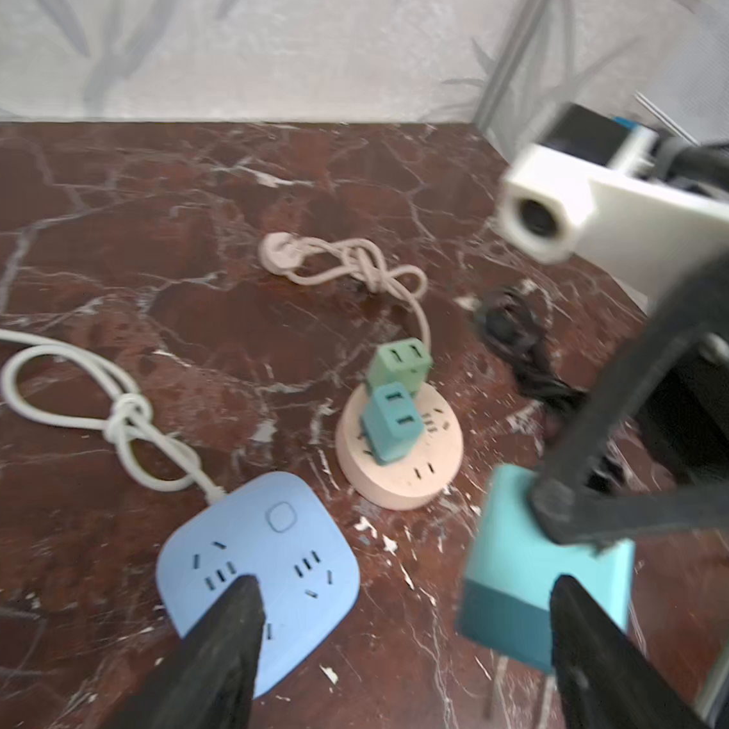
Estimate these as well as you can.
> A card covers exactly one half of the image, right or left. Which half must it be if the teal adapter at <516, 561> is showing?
left
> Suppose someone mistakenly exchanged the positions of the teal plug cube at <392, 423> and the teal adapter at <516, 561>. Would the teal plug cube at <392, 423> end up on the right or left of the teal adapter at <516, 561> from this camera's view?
right
